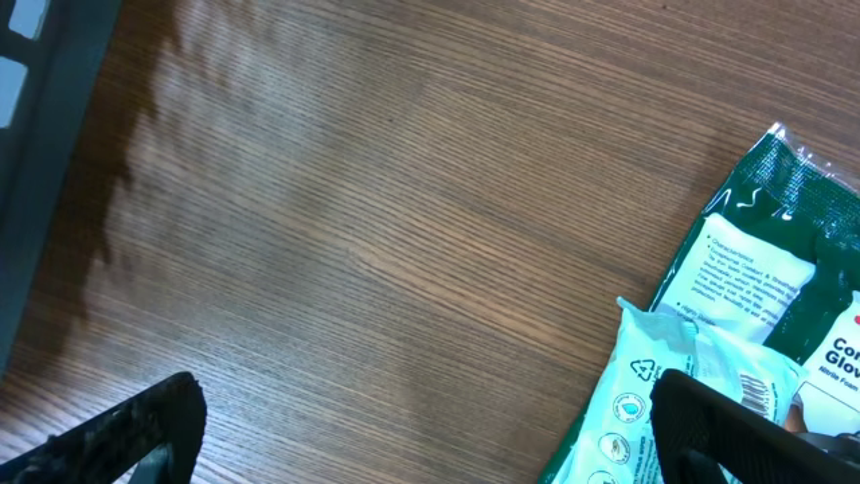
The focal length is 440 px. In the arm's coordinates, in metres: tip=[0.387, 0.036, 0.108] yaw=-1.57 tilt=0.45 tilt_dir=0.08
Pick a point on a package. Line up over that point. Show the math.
Package: pixel (664, 342)
Going straight down, the gripper lands at: (438, 311)
Offset right in the picture: about 0.095 m
Offset up in the picture: about -0.006 m
Picture right, in the arm's axes = (cos(yaw), sin(yaw)) = (cos(-1.57), sin(-1.57)) = (0.001, -1.000)
Picture up, in the arm's axes = (-sin(yaw), cos(yaw)) = (1.000, 0.001)
Move = offset right * picture right + offset up * picture up = 0.095 * (0.001, -1.000) + (-0.006) * (1.000, 0.001) = (-0.006, -0.095) m
Goal = tip + move = (0.387, 0.036) + (-0.006, -0.095) = (0.381, -0.059) m
Length of the move = sqrt((-0.006)^2 + (-0.095)^2) = 0.095 m
Lined up already (within 0.02 m)? 0.095 >= 0.02, so no
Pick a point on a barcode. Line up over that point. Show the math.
Barcode: pixel (757, 395)
Going straight down, the gripper lands at: (438, 311)
Offset right in the picture: about 0.135 m
Offset up in the picture: about -0.029 m
Picture right, in the arm's axes = (cos(yaw), sin(yaw)) = (cos(-1.57), sin(-1.57)) = (0.001, -1.000)
Picture up, in the arm's axes = (-sin(yaw), cos(yaw)) = (1.000, 0.001)
Move = offset right * picture right + offset up * picture up = 0.135 * (0.001, -1.000) + (-0.029) * (1.000, 0.001) = (-0.029, -0.135) m
Goal = tip + move = (0.387, 0.036) + (-0.029, -0.135) = (0.358, -0.099) m
Length of the move = sqrt((-0.029)^2 + (-0.135)^2) = 0.138 m
Lined up already (within 0.02 m)? 0.138 >= 0.02, so no
